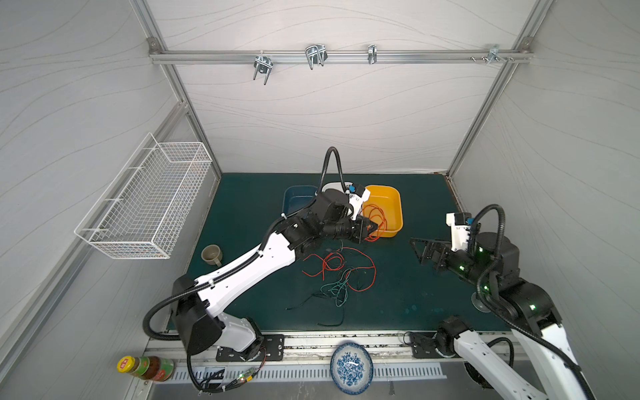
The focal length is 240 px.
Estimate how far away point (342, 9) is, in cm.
73.6
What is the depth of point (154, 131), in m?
0.805
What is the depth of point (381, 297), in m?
0.854
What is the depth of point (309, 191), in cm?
109.6
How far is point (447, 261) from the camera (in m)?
0.572
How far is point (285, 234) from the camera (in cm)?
51.1
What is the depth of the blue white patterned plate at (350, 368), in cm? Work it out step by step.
Physical size ≈ 12.3 cm
Edges: (334, 385), (367, 352)
Apparent size = √((367 − 334)² + (385 − 352)²) = 47 px
Distance = focal length × physical size / apparent size = 240 × 12.3 / 47 = 62.8 cm
